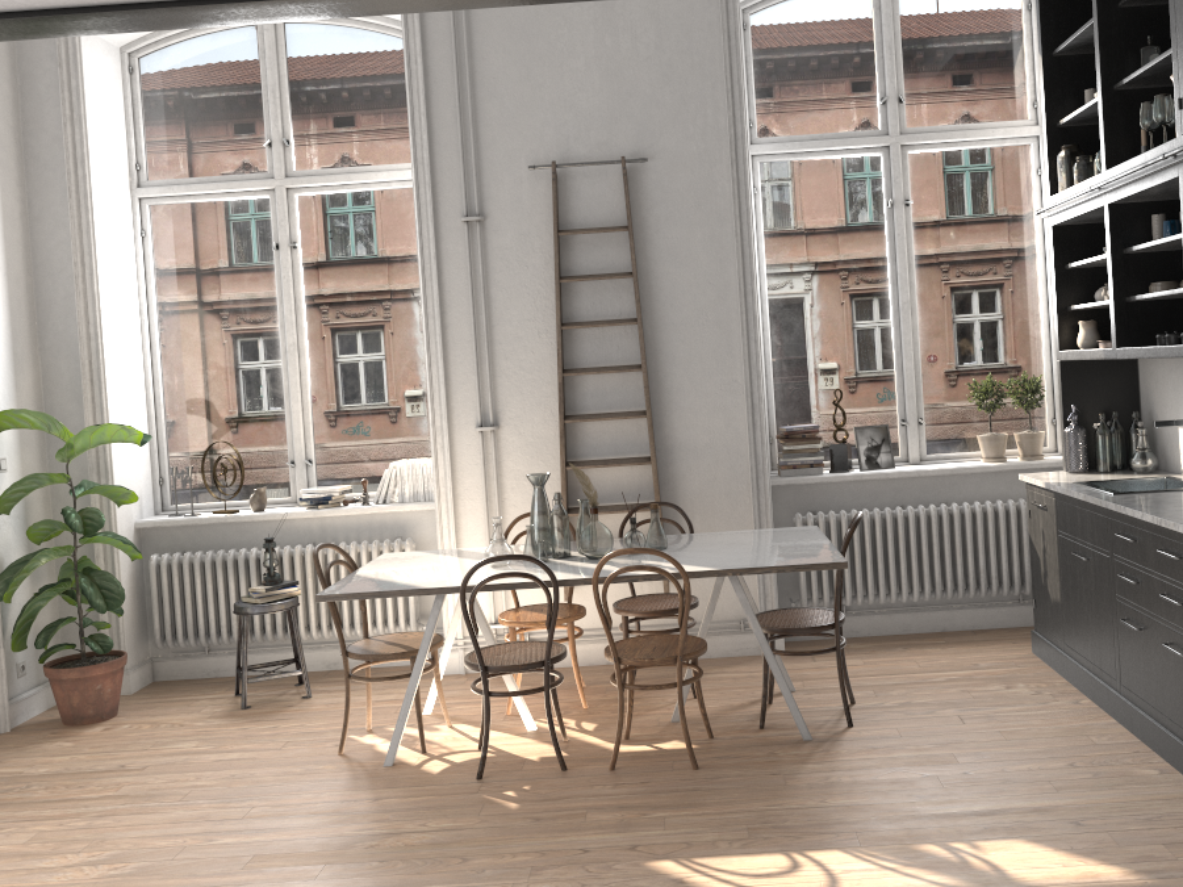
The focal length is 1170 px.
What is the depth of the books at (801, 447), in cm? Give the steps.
Opposite edges: (781, 447), (822, 446)
Physical size ≈ 23.8 cm
Apparent size = √((822 − 781)² + (447 − 446)²) = 41 px
Depth = focal length × physical size ÷ apparent size = 1170 × 23.8 ÷ 41 = 679.2 cm
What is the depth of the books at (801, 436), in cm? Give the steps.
Opposite edges: (777, 435), (820, 435)
Physical size ≈ 24.8 cm
Apparent size = 820 − 777 = 43 px
Depth = focal length × physical size ÷ apparent size = 1170 × 24.8 ÷ 43 = 674.8 cm
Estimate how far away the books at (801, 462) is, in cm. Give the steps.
Opposite edges: (778, 463), (823, 462)
Physical size ≈ 26.5 cm
Apparent size = √((823 − 778)² + (463 − 462)²) = 45 px
Depth = focal length × physical size ÷ apparent size = 1170 × 26.5 ÷ 45 = 689.0 cm
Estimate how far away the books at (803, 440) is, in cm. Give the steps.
Opposite edges: (778, 441), (821, 441)
Physical size ≈ 25.2 cm
Apparent size = 821 − 778 = 43 px
Depth = focal length × physical size ÷ apparent size = 1170 × 25.2 ÷ 43 = 685.7 cm
